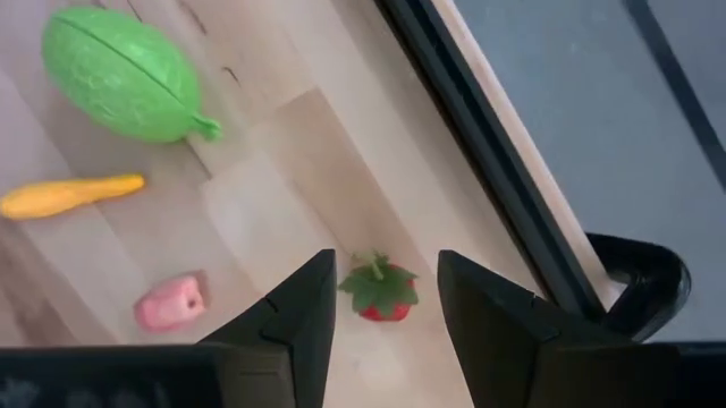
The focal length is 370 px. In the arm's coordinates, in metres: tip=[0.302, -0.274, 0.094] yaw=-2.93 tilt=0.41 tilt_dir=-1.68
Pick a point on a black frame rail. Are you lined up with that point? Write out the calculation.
Black frame rail: pixel (416, 24)
Where the gripper would land: (357, 239)
Gap right in the image ≈ 0.030 m
Gap up in the image ≈ 0.115 m
Image right, in the arm's axes = (cos(yaw), sin(yaw)) = (cos(-2.93), sin(-2.93)) = (-0.978, -0.210)
Image up, in the arm's axes = (-sin(yaw), cos(yaw)) = (0.210, -0.978)
Move = gap right × image right + gap up × image up = 0.030 × (-0.978, -0.210) + 0.115 × (0.210, -0.978) = (-0.005, -0.119) m
Goal = tip + move = (0.302, -0.274) + (-0.005, -0.119) = (0.297, -0.393) m
Length of the move = √((-0.005)² + (-0.119)²) = 0.119 m
Lined up (within 0.02 m)? 0.119 ≥ 0.02, so no
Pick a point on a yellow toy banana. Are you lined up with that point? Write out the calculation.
Yellow toy banana: pixel (39, 200)
Where the gripper would land: (357, 239)
Gap right in the image ≈ -0.153 m
Gap up in the image ≈ 0.021 m
Image right, in the arm's axes = (cos(yaw), sin(yaw)) = (cos(-2.93), sin(-2.93)) = (-0.978, -0.210)
Image up, in the arm's axes = (-sin(yaw), cos(yaw)) = (0.210, -0.978)
Move = gap right × image right + gap up × image up = -0.153 × (-0.978, -0.210) + 0.021 × (0.210, -0.978) = (0.154, 0.012) m
Goal = tip + move = (0.302, -0.274) + (0.154, 0.012) = (0.456, -0.262) m
Length of the move = √(0.154² + 0.012²) = 0.154 m
Lined up (within 0.02 m)? 0.154 ≥ 0.02, so no
